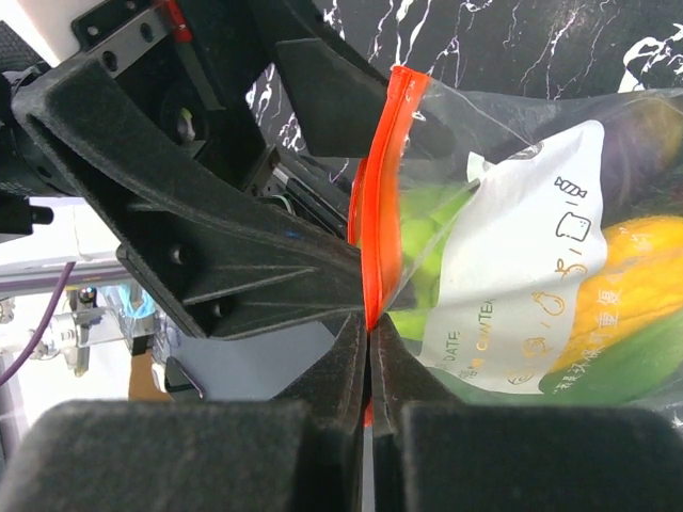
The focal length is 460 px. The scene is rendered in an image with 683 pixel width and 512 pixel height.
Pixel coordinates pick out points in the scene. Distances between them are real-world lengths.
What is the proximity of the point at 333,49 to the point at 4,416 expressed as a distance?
111.28 inches

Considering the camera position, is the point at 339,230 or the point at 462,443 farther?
the point at 339,230

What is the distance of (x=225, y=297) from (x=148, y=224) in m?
0.04

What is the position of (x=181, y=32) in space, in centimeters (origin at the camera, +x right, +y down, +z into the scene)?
(-5.7, -8.0, 17.0)

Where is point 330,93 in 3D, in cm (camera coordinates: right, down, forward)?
(-0.5, -7.4, 21.2)

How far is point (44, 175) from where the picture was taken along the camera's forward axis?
0.19 meters

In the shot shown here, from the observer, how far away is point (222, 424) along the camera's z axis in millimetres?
34

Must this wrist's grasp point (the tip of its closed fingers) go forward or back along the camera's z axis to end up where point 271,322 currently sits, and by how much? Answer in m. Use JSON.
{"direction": "forward", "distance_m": 0.025}

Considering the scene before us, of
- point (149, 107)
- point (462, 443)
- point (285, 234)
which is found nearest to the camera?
point (462, 443)

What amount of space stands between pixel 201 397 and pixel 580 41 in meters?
0.79

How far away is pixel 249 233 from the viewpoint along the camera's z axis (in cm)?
14.2

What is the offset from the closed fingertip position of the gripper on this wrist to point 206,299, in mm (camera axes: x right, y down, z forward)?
(-56, -6, 15)

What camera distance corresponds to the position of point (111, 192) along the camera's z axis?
0.446ft

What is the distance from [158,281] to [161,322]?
87.5 centimetres

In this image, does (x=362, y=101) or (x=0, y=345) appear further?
(x=0, y=345)

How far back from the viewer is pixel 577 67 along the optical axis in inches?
11.88

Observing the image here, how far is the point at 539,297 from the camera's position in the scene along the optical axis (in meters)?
0.15

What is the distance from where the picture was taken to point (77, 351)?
4.388ft

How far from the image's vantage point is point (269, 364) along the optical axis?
652 mm

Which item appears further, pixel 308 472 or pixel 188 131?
pixel 188 131

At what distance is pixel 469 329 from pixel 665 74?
231 millimetres

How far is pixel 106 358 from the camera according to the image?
1384 mm

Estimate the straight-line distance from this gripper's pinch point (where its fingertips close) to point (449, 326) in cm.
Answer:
2.7

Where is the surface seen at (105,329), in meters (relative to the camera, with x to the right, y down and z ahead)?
(-0.455, 0.141, 0.922)

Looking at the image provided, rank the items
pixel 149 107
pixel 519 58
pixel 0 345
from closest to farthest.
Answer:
1. pixel 149 107
2. pixel 519 58
3. pixel 0 345

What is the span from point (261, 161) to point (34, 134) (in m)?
0.12

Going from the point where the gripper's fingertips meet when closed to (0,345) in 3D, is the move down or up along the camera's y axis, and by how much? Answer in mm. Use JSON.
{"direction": "down", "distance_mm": 206}
